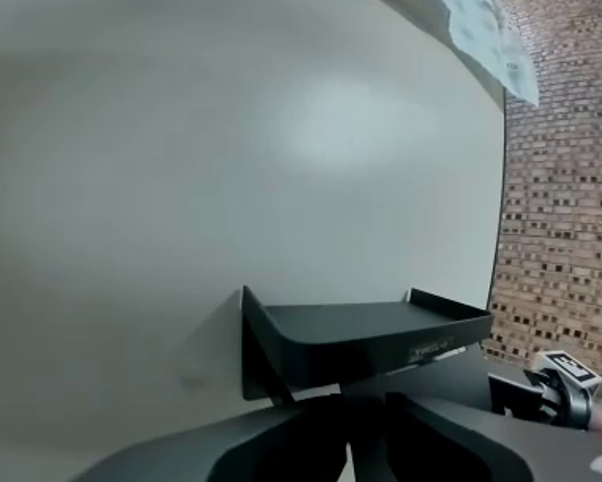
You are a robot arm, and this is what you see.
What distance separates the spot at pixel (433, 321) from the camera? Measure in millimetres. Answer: Close to 170 millimetres.
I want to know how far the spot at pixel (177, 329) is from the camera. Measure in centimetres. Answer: I'd estimate 16.7 centimetres.
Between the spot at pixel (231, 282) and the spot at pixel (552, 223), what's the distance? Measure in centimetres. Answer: About 230.8 centimetres apart.
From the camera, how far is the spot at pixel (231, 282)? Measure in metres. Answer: That's 0.181 metres.
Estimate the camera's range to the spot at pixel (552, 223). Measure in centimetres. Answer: The spot at pixel (552, 223) sits about 126.5 centimetres away.
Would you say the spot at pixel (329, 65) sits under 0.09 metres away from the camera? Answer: No
